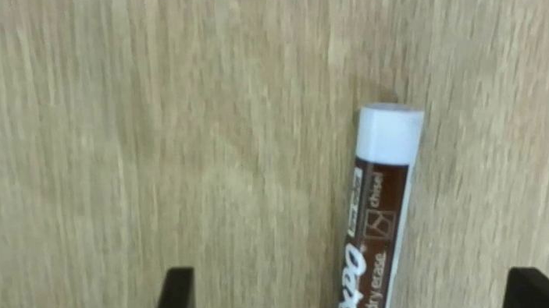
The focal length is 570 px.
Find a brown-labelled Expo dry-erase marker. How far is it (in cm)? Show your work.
Position in the image: (378, 253)
Edges: (342, 257), (396, 263)
Span in pixels = √((396 - 342)² + (263 - 257)²) = 54 px
Real span ≈ 1.6 cm
Depth = focal length × real span / span in pixels = 570 × 1.6 / 54 = 16.9 cm
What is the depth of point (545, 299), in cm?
13.7
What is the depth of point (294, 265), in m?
0.190
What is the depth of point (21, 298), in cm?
20.2
